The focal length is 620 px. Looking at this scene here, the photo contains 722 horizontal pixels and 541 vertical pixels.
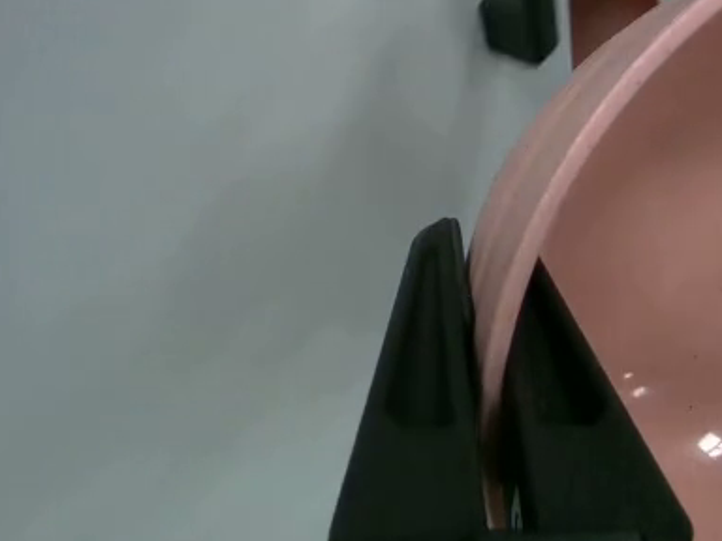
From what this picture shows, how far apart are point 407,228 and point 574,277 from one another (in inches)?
3.80

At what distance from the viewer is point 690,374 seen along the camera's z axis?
5.96 inches

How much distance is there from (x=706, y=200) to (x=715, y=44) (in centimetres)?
4.0

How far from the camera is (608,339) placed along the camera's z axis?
0.143 metres

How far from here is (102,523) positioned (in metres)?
0.206

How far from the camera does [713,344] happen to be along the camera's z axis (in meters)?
0.150

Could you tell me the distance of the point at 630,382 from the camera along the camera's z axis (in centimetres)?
14.9

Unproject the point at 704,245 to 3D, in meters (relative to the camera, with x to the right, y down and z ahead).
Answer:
(0.083, -0.006, 0.140)

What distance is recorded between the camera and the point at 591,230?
0.423 feet

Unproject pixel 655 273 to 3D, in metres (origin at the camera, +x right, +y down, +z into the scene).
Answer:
(0.070, 0.001, 0.140)

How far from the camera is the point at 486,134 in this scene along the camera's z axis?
0.736 ft

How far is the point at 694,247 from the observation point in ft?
0.460

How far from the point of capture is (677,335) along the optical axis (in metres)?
0.148

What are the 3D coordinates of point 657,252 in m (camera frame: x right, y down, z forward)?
(0.070, -0.004, 0.138)
